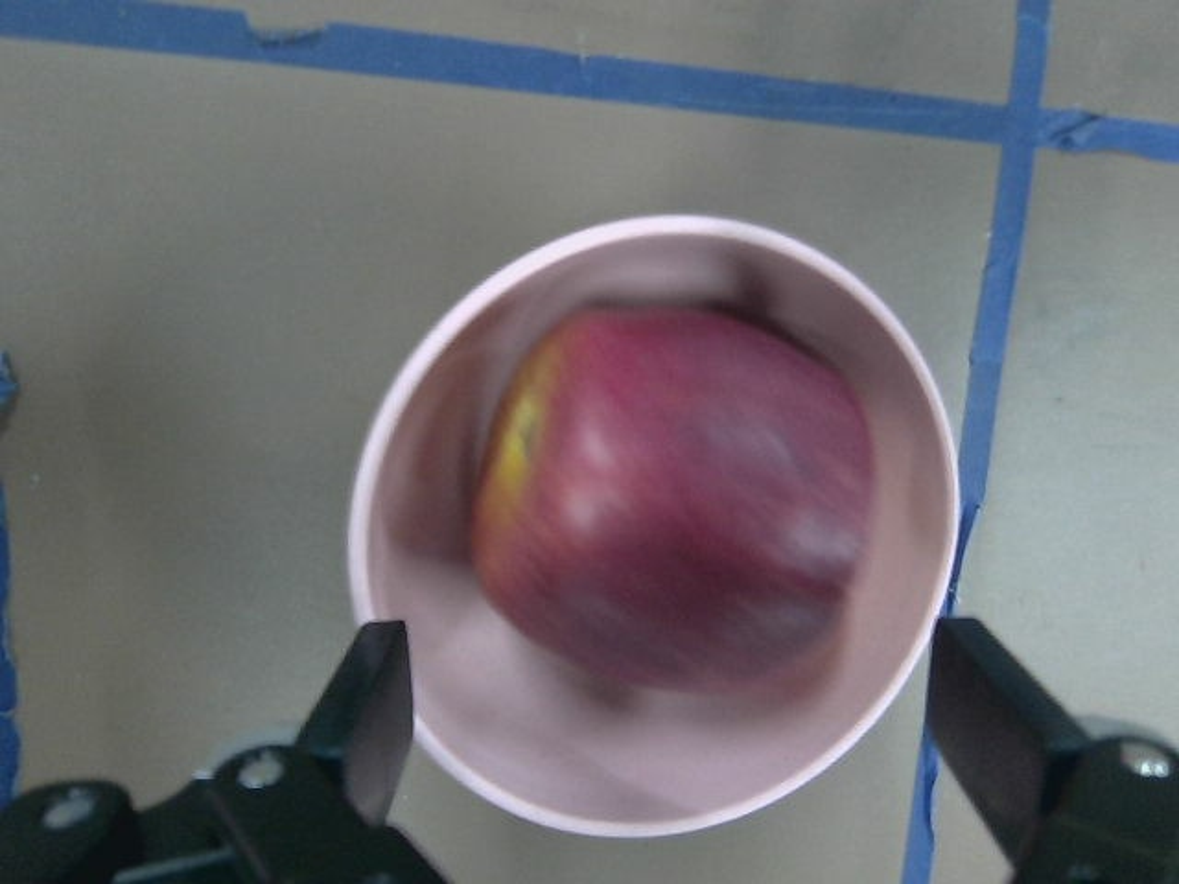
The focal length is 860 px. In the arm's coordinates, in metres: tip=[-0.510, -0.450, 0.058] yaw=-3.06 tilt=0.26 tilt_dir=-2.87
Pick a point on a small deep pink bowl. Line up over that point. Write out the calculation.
Small deep pink bowl: at (571, 754)
Spot straight below the gripper: (666, 647)
Offset right in the image ≈ -0.014 m
Offset up in the image ≈ -0.030 m
Image right, in the arm's axes = (cos(yaw), sin(yaw)) = (cos(-3.06), sin(-3.06)) = (-0.997, -0.082)
Image up, in the arm's axes = (-sin(yaw), cos(yaw)) = (0.082, -0.997)
Move = offset right × image right + offset up × image up = -0.014 × (-0.997, -0.082) + (-0.030) × (0.082, -0.997) = (0.011, 0.031) m
Goal = tip + move = (-0.510, -0.450) + (0.011, 0.031) = (-0.499, -0.419) m
Distance to move = √(0.011² + 0.031²) = 0.033 m
Lined up before moving (within 0.02 m)? 0.033 ≥ 0.02, so no
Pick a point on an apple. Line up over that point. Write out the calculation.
Apple: at (669, 520)
Spot straight below the gripper: (666, 647)
Offset right in the image ≈ -0.001 m
Offset up in the image ≈ 0.026 m
Image right, in the arm's axes = (cos(yaw), sin(yaw)) = (cos(-3.06), sin(-3.06)) = (-0.997, -0.082)
Image up, in the arm's axes = (-sin(yaw), cos(yaw)) = (0.082, -0.997)
Move = offset right × image right + offset up × image up = -0.001 × (-0.997, -0.082) + 0.026 × (0.082, -0.997) = (0.003, -0.026) m
Goal = tip + move = (-0.510, -0.450) + (0.003, -0.026) = (-0.507, -0.476) m
Distance to move = √(0.003² + (-0.026)²) = 0.026 m
Lined up before moving (within 0.02 m)? 0.026 ≥ 0.02, so no
